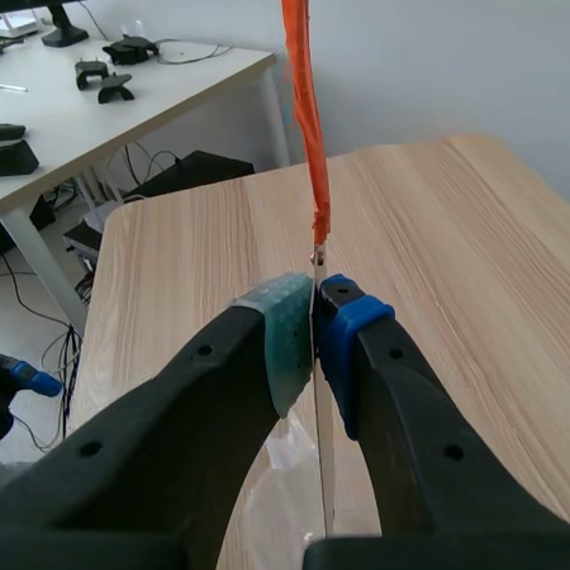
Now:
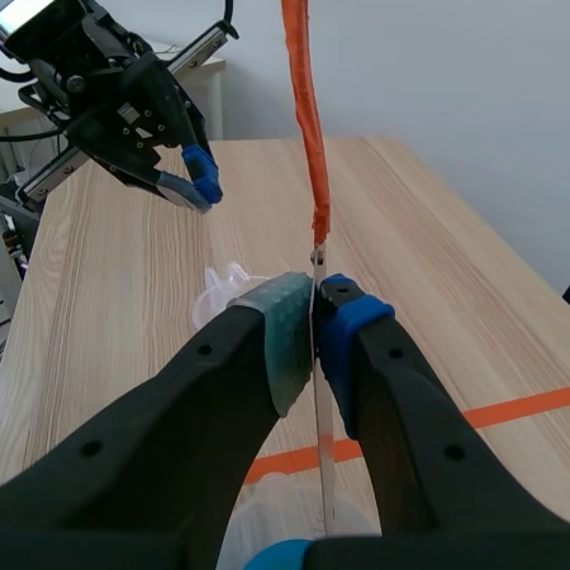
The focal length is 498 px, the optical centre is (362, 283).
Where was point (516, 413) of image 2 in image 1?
out of view
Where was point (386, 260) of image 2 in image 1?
[490, 329]
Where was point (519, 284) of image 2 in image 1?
out of view
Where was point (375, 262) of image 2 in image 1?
[476, 335]
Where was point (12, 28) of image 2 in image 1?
out of view
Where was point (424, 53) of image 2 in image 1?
[506, 13]
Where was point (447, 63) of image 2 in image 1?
[537, 21]
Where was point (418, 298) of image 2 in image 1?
[540, 391]
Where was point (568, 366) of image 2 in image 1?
out of view
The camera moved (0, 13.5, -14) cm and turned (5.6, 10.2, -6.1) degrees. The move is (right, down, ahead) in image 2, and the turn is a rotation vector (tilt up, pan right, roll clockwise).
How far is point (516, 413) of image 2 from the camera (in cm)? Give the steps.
Match in image 1: out of view, so can't triangulate
Depth: about 45.9 cm
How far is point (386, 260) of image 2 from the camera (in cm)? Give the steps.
Match in image 1: (490, 329)
Lens distortion: small
Corrected for the turn = (490, 329) rotated by (-5.6, -10.2, 6.1) degrees = (392, 385)
Disparity in y = 385 - 260 = 125 px
Pixels from centre = 385 - 283 = 102 px
Depth = (focal length * move down - pixels from centre * move ahead) / disparity = (498 * 13.5 - 102 * (-14)) / 125 = (6723 - (-1428)) / 125 = 8151 / 125 = 65.2 cm
